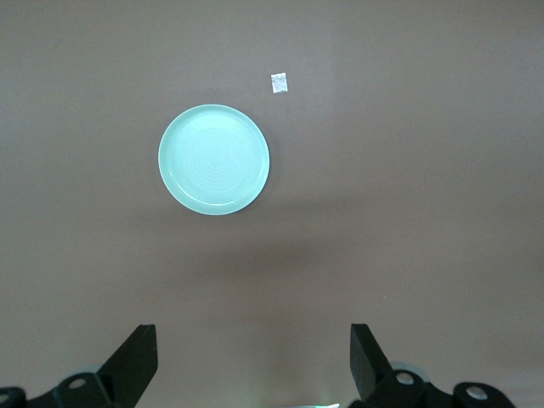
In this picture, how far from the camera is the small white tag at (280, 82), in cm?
~54.3 centimetres.

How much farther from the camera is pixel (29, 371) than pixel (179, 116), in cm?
~10.2 centimetres.

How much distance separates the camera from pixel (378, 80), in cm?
~54.8 centimetres.

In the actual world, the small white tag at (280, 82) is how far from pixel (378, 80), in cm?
~16.5 centimetres.

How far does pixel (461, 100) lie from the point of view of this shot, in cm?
~56.0 centimetres.

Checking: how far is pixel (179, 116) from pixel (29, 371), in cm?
~58.1 centimetres.

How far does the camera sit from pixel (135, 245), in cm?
~59.4 centimetres.

